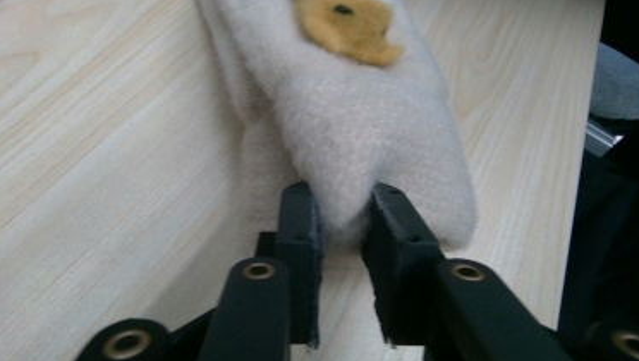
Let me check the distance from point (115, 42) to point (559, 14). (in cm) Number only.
28.3

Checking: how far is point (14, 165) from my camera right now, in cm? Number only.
12.6

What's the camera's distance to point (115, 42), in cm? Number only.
16.1

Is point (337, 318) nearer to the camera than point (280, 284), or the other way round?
point (280, 284)

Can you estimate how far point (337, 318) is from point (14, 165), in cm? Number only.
12.5

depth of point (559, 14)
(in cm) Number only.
26.6

